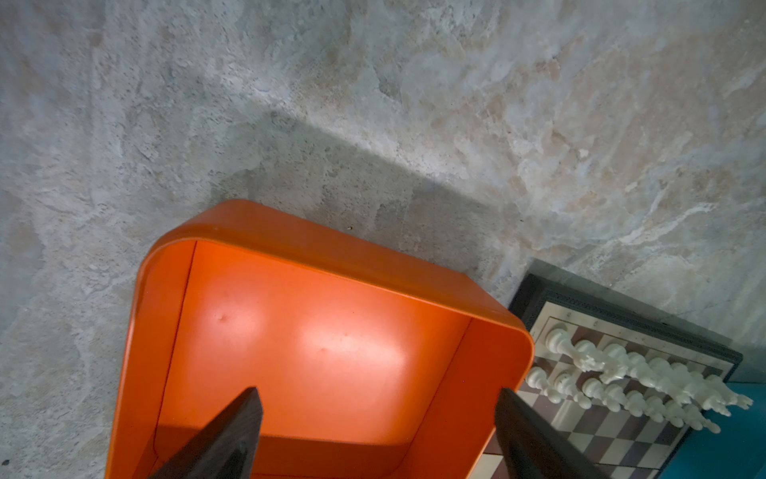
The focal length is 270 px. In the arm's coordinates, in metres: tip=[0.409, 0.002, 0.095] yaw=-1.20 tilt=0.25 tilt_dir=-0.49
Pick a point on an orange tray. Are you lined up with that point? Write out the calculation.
Orange tray: pixel (379, 351)
Going straight down, the gripper lands at: (349, 291)
Offset right in the image ≈ 0.020 m
Offset up in the image ≈ -0.046 m
Image right, in the arm's axes = (cos(yaw), sin(yaw)) = (cos(-1.20), sin(-1.20)) = (0.362, -0.932)
Image up, in the arm's axes = (-sin(yaw), cos(yaw)) = (0.932, 0.362)
Move = offset right * image right + offset up * image up = 0.020 * (0.362, -0.932) + (-0.046) * (0.932, 0.362) = (-0.036, -0.035) m
Target = tip + move = (0.409, 0.002) + (-0.036, -0.035) = (0.373, -0.033) m
Length of the move = sqrt((-0.036)^2 + (-0.035)^2) = 0.050 m
Lined up (within 0.02 m)? 0.050 >= 0.02, so no
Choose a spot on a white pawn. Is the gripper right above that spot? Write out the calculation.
White pawn: pixel (565, 384)
Going straight down, the gripper lands at: (349, 291)
Offset right in the image ≈ 0.166 m
Offset up in the image ≈ -0.085 m
Image right, in the arm's axes = (cos(yaw), sin(yaw)) = (cos(-1.20), sin(-1.20)) = (0.362, -0.932)
Image up, in the arm's axes = (-sin(yaw), cos(yaw)) = (0.932, 0.362)
Move = offset right * image right + offset up * image up = 0.166 * (0.362, -0.932) + (-0.085) * (0.932, 0.362) = (-0.019, -0.185) m
Target = tip + move = (0.409, 0.002) + (-0.019, -0.185) = (0.390, -0.183) m
Length of the move = sqrt((-0.019)^2 + (-0.185)^2) = 0.186 m
Lined up (within 0.02 m)? 0.186 >= 0.02, so no
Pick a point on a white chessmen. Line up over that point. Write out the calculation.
White chessmen: pixel (594, 390)
Going straight down, the gripper lands at: (349, 291)
Offset right in the image ≈ 0.199 m
Offset up in the image ≈ -0.097 m
Image right, in the arm's axes = (cos(yaw), sin(yaw)) = (cos(-1.20), sin(-1.20)) = (0.362, -0.932)
Image up, in the arm's axes = (-sin(yaw), cos(yaw)) = (0.932, 0.362)
Move = offset right * image right + offset up * image up = 0.199 * (0.362, -0.932) + (-0.097) * (0.932, 0.362) = (-0.018, -0.221) m
Target = tip + move = (0.409, 0.002) + (-0.018, -0.221) = (0.391, -0.219) m
Length of the move = sqrt((-0.018)^2 + (-0.221)^2) = 0.222 m
Lined up already (within 0.02 m)? 0.222 >= 0.02, so no
